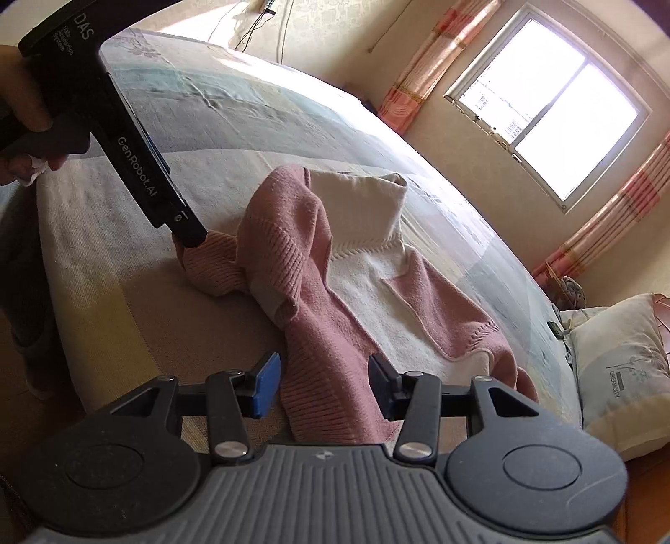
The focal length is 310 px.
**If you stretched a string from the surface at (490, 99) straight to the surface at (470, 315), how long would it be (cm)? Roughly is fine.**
That's roughly 257 cm.

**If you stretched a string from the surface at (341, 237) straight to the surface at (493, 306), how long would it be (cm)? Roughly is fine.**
That's roughly 43 cm.

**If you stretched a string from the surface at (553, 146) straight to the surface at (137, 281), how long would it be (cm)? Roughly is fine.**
That's roughly 281 cm.

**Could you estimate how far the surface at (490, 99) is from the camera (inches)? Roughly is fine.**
I'd estimate 79 in.

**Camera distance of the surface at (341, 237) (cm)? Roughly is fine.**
The camera is 38 cm from the surface at (341, 237).

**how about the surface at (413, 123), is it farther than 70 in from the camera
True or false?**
True

